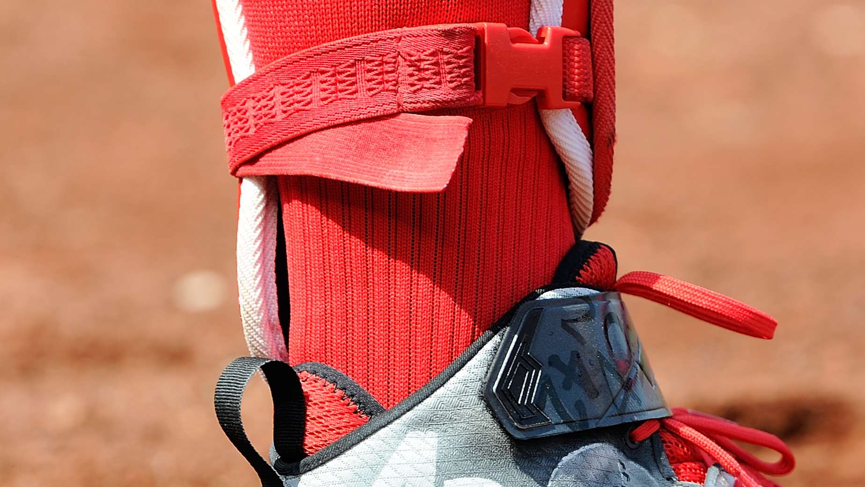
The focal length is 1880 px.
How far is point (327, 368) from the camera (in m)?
0.64
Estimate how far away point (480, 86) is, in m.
0.62
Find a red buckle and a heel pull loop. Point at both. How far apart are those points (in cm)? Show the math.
Red buckle: pixel (534, 66), depth ~ 63.4 cm
Heel pull loop: pixel (281, 415), depth ~ 63.0 cm
Difference across the image ~ 14.5 cm
Depth difference = 63.4 - 63.0 = 0.4 cm
Total distance = sqrt(difference across the image**2 + depth difference**2) = sqrt(14.5**2 + 0.4**2) = 14.5 cm
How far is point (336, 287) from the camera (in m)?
0.65
